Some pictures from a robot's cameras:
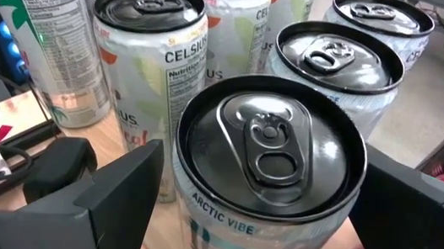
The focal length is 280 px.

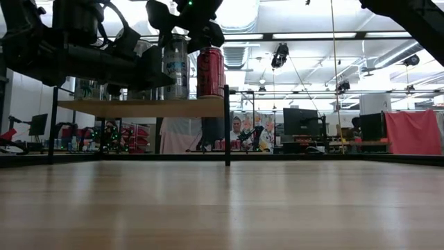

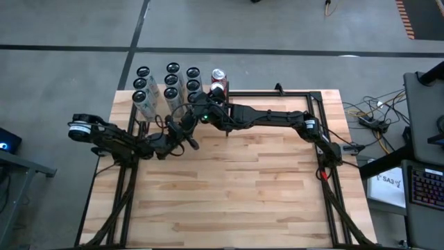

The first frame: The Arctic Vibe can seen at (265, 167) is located 3.3 centimeters from the end effector's fingertips.
